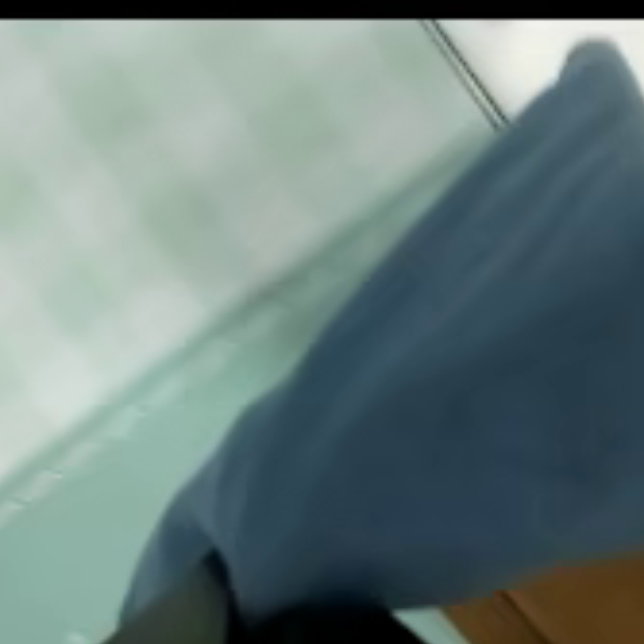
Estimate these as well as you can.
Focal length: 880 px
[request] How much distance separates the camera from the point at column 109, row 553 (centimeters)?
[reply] 55.1 centimeters
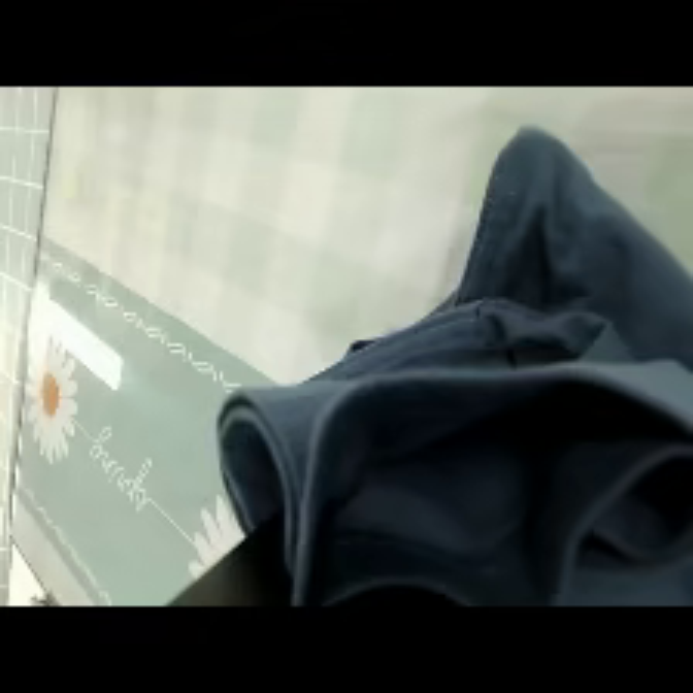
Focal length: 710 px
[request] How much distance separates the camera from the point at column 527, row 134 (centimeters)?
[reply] 26.9 centimeters
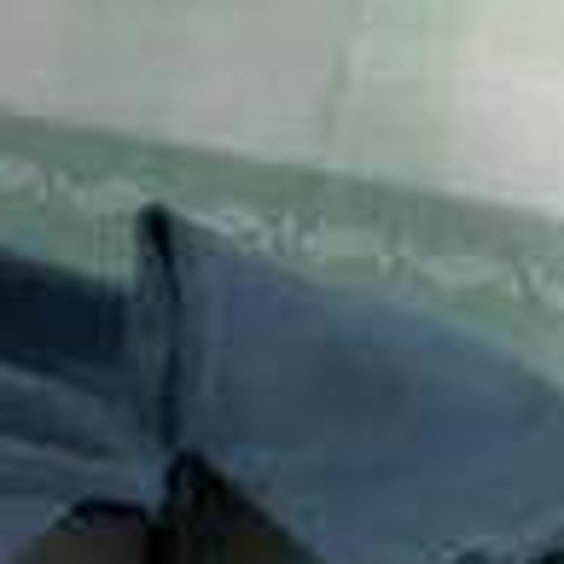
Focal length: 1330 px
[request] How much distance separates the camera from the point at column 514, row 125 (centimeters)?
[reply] 38.0 centimeters
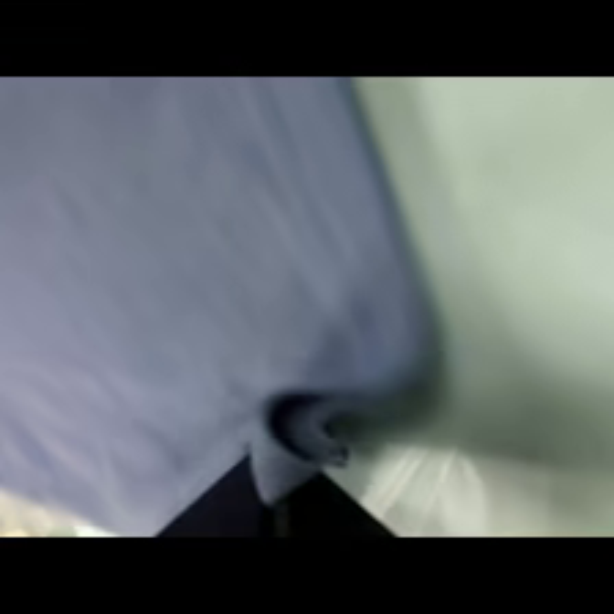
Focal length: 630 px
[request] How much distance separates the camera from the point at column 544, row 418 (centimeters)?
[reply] 13.1 centimeters
